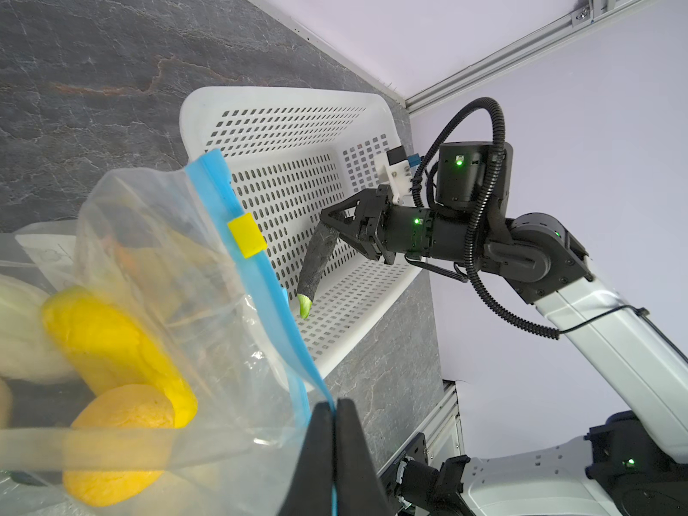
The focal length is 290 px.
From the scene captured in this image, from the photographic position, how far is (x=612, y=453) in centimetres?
33.1

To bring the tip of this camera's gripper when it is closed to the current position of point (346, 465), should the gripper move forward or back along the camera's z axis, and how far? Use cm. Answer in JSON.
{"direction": "back", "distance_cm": 2.7}

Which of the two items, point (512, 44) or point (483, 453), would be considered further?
point (483, 453)

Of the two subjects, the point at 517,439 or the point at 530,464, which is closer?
the point at 530,464

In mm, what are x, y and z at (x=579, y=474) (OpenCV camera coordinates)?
(266, 229, 348)

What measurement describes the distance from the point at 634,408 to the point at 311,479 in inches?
14.71

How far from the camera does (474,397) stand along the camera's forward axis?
798 mm

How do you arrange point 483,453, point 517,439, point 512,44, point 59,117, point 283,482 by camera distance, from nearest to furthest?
1. point 283,482
2. point 59,117
3. point 512,44
4. point 517,439
5. point 483,453

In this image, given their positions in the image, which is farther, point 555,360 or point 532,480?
point 555,360

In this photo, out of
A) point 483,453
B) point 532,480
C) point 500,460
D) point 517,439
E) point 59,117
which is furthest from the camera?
point 483,453

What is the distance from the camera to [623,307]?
0.278 meters

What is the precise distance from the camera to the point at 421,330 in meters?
0.696

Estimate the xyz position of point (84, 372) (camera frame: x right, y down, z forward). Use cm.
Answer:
(-15.8, 6.5, 16.8)

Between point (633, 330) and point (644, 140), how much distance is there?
500mm

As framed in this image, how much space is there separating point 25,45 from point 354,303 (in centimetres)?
38.9

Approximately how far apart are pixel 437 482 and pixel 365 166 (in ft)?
1.659

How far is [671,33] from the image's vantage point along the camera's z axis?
0.539 metres

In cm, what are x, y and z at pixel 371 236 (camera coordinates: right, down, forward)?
(3.2, -2.4, 34.8)

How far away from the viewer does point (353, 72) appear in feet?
1.933

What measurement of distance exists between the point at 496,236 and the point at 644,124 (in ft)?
1.754

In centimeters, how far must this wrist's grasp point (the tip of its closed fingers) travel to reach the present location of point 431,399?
69.5

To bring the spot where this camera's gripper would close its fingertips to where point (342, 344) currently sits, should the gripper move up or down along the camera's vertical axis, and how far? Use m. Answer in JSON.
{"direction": "down", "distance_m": 0.037}

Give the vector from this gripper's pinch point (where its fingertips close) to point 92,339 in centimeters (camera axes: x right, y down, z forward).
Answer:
(-14.0, -0.5, 6.6)

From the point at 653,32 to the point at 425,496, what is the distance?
86.9cm

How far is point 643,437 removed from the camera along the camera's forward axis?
12.67 inches

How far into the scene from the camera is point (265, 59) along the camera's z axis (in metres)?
0.403

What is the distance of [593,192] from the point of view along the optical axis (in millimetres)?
621
